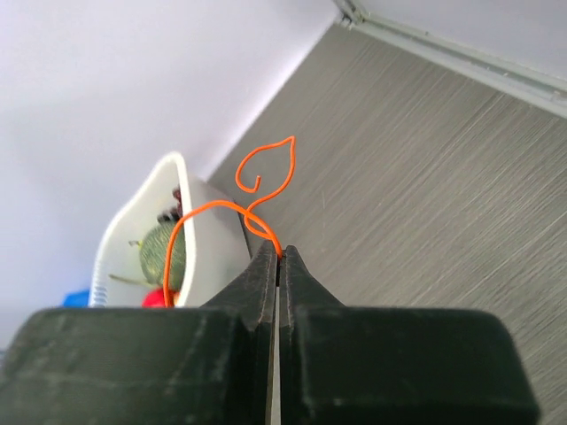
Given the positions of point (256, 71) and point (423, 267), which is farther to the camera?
point (256, 71)

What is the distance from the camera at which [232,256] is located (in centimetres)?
51.2

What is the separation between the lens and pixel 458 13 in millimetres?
407

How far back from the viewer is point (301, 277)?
105mm

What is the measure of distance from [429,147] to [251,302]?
1.302ft

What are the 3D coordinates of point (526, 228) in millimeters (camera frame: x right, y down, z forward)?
(224, 15, 319)

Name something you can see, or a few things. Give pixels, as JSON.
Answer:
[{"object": "orange cable", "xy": [258, 183]}]

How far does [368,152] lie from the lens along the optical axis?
0.487 metres

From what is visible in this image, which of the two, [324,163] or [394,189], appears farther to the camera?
[324,163]

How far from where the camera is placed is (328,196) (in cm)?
50.8

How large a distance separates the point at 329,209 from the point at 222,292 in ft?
1.356

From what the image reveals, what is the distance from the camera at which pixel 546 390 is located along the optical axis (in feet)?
0.882

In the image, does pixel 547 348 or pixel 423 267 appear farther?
pixel 423 267

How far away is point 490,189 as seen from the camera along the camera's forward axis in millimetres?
354

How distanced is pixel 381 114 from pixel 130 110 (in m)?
0.481

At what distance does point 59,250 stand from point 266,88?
1.989 ft

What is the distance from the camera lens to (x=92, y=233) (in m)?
0.809

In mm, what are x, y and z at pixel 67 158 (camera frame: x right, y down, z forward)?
(-435, -109, 688)
